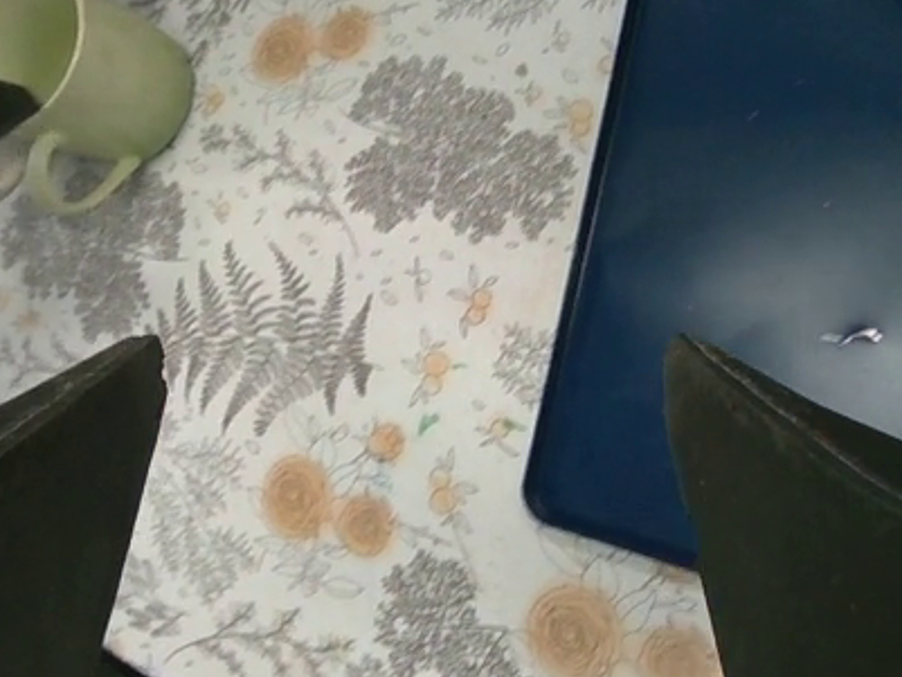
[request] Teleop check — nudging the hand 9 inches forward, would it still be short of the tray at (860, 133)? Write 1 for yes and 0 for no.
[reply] 0
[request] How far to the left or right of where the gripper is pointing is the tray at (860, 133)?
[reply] 17.2 centimeters right
